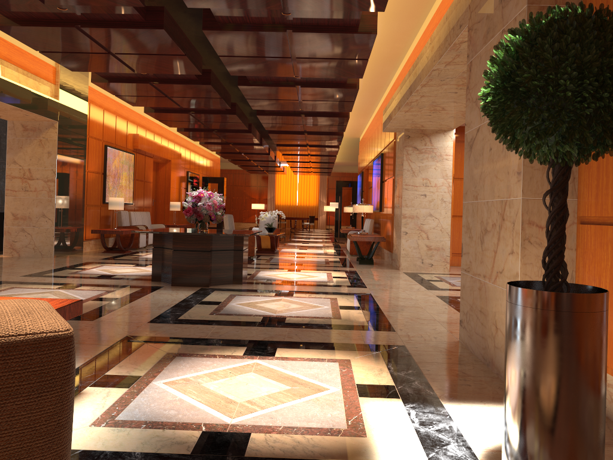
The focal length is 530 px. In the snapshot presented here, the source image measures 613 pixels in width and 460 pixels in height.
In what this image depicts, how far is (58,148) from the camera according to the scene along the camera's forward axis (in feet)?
35.3

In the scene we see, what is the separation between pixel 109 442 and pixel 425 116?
7586mm

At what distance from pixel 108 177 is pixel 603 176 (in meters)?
12.3

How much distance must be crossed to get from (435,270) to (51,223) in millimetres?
7674

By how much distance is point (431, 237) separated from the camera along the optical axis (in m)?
10.2

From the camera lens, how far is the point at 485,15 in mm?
4120

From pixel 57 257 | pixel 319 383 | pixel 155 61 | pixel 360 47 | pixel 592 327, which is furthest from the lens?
pixel 57 257

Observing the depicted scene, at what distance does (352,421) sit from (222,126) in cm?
1206

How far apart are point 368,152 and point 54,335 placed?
16.9 m

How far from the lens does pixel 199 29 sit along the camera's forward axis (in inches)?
360

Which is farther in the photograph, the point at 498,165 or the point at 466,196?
the point at 466,196

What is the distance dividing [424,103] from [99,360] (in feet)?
19.3

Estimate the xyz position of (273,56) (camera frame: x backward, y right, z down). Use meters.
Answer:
(-7.60, -0.48, -2.18)

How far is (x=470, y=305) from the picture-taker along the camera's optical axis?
4271 mm

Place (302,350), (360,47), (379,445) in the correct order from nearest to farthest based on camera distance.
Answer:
(379,445) → (302,350) → (360,47)

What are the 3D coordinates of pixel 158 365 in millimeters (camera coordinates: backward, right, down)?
(-3588, -1002, 1061)

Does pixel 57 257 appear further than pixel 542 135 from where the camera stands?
Yes

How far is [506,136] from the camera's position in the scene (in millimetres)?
2273

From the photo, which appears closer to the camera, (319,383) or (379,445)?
(379,445)

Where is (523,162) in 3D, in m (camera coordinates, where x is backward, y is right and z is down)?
(-3.27, 1.34, -0.29)

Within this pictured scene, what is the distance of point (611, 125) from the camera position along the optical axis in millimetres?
1998

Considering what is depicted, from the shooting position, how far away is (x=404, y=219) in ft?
33.5

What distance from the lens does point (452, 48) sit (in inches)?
208
